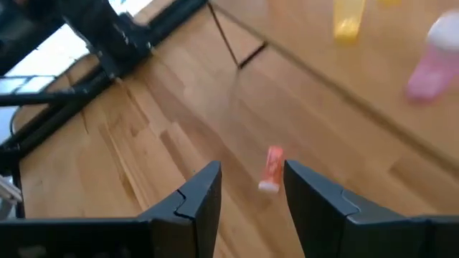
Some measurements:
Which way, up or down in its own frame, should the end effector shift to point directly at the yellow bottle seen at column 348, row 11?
up
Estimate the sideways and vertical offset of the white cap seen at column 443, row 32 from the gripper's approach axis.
10.6 centimetres to the right, then 6.1 centimetres up
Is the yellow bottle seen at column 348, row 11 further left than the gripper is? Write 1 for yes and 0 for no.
0
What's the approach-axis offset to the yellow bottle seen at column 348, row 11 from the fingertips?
15.8 centimetres
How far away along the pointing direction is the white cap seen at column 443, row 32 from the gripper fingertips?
4.3 centimetres
